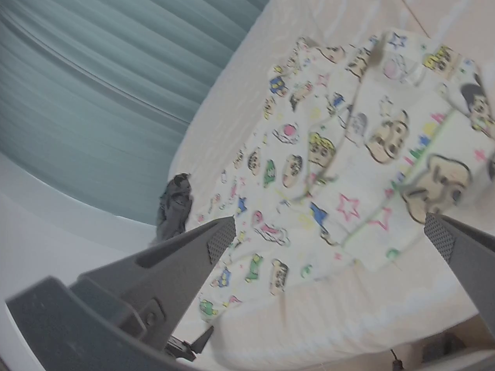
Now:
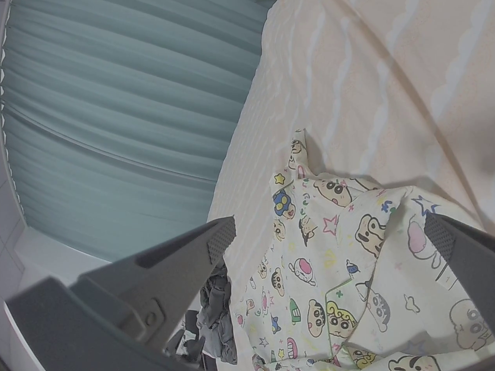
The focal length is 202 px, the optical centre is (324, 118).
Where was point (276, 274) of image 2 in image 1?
[254, 155]
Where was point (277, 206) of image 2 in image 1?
[273, 86]
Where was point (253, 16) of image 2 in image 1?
out of view
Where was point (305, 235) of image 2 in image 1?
[295, 102]
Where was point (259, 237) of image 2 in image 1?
[240, 136]
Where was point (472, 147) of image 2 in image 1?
[428, 12]
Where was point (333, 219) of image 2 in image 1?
[326, 75]
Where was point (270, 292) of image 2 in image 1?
[243, 176]
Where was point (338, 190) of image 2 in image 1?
[335, 49]
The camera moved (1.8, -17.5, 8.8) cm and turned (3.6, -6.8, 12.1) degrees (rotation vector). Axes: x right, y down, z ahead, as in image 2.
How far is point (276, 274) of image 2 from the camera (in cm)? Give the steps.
In image 1: (254, 155)
Lens distortion: too large to triangulate
Depth by eye ~ 32.6 cm
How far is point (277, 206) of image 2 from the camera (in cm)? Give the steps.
In image 1: (273, 86)
Lens distortion: too large to triangulate
Depth by eye ~ 33.2 cm
